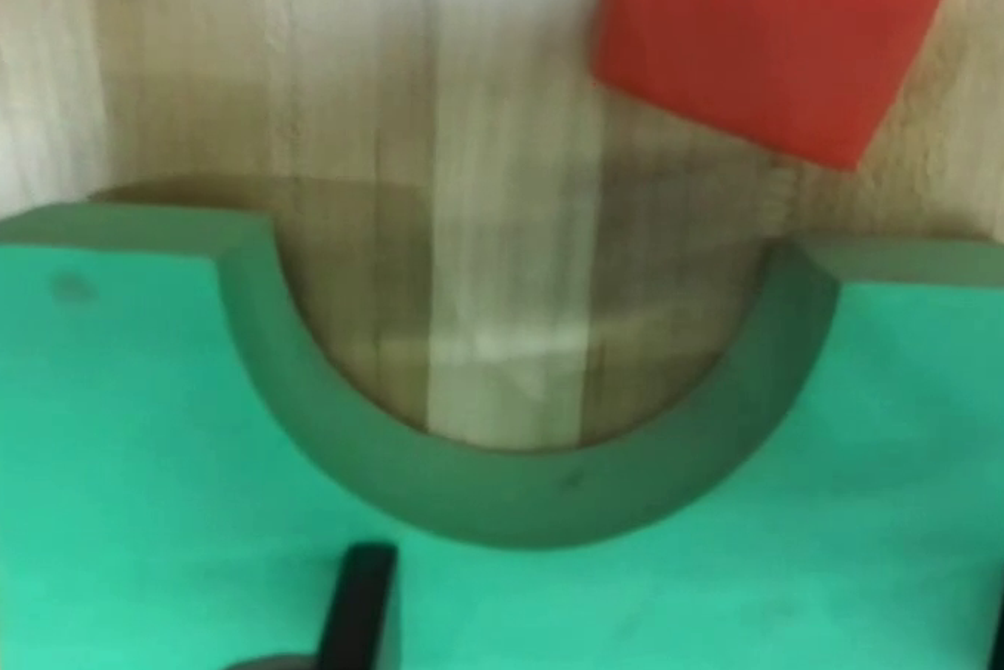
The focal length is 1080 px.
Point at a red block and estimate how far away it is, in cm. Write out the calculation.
Location: (760, 31)
Opposite edges: (596, 55), (914, 55)
Span in the image = 914 - 596 = 318 px
Physical span ~ 3.8 cm
Depth = focal length * physical span / span in the image = 1080 * 3.8 / 318 = 12.9 cm
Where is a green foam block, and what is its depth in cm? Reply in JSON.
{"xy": [701, 593], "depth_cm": 15.9}
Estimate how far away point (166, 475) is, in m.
0.15
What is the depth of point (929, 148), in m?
0.17
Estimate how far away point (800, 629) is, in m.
0.16
